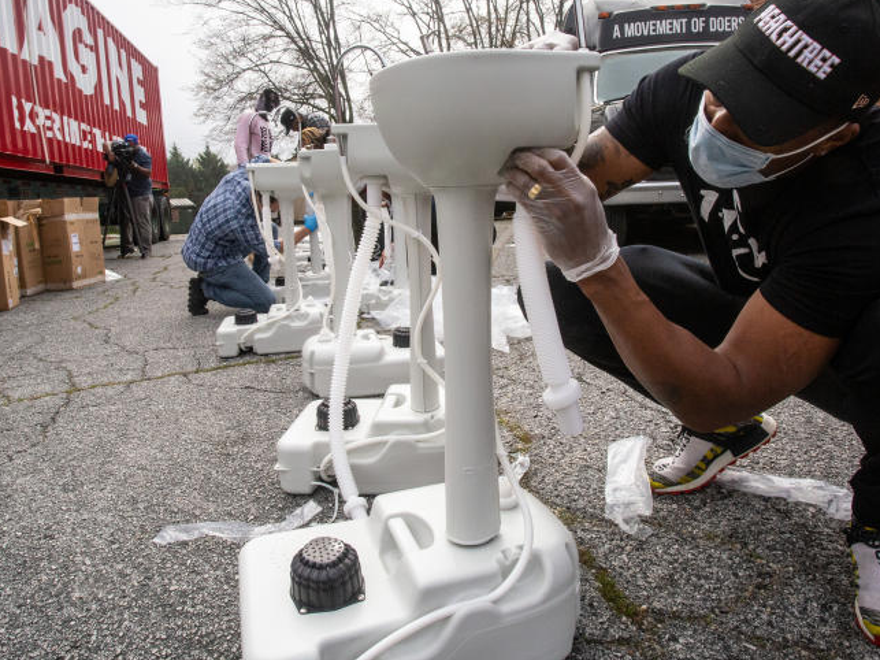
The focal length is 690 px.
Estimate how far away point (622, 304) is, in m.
0.814
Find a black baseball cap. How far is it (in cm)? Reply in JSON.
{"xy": [805, 58], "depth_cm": 85.0}
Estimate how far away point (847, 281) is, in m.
0.874
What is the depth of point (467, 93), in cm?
68.3
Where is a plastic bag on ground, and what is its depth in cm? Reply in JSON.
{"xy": [237, 527], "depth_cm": 116.1}
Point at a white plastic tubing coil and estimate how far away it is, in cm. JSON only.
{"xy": [344, 358], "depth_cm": 99.9}
